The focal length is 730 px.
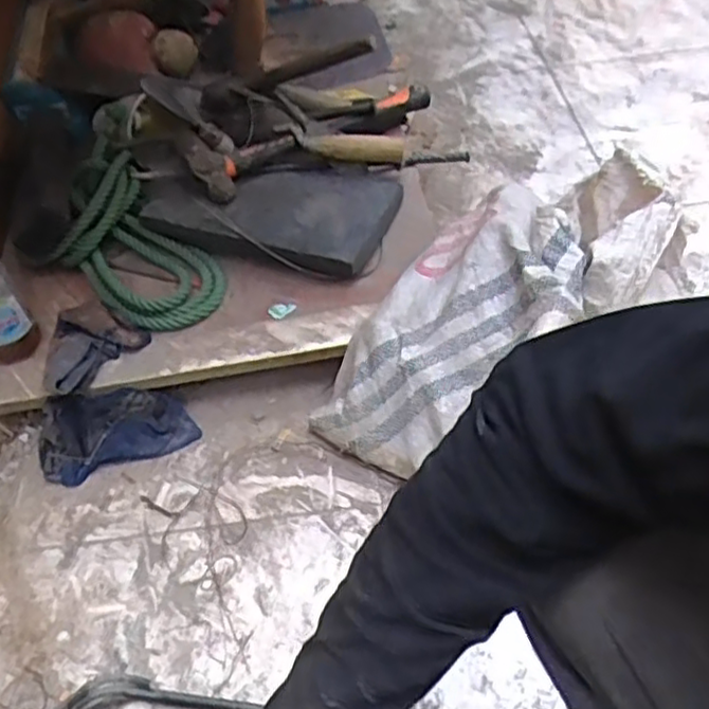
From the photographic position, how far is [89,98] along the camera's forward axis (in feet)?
3.40

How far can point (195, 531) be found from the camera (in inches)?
29.90

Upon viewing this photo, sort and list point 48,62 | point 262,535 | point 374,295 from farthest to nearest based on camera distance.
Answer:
point 48,62 → point 374,295 → point 262,535

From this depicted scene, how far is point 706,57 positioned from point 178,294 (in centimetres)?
97.7

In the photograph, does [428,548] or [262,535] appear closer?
[428,548]

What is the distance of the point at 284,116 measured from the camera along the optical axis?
0.94m

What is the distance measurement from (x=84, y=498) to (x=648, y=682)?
624 mm

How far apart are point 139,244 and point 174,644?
475 mm

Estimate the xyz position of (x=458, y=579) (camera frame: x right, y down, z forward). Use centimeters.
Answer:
(4.8, 10.4, 33.8)

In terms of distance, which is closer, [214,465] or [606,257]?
[606,257]

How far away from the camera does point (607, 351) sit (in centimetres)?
32.2

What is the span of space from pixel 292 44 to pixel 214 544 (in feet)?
2.58

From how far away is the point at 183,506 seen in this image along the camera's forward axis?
782 millimetres

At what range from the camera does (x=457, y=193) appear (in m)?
1.06

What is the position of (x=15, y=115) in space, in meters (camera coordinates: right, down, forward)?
(-0.481, -0.339, 1.039)

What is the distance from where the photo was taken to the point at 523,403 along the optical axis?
33.1 centimetres

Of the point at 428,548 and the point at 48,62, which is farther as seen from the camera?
the point at 48,62

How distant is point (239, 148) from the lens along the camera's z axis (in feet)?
3.08

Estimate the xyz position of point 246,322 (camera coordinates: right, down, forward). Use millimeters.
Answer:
(-125, -37, 845)

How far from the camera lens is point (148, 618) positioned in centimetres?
70.6

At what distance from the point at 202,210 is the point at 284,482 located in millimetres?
347

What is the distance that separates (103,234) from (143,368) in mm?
203

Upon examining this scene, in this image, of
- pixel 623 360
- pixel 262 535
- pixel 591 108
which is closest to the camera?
pixel 623 360
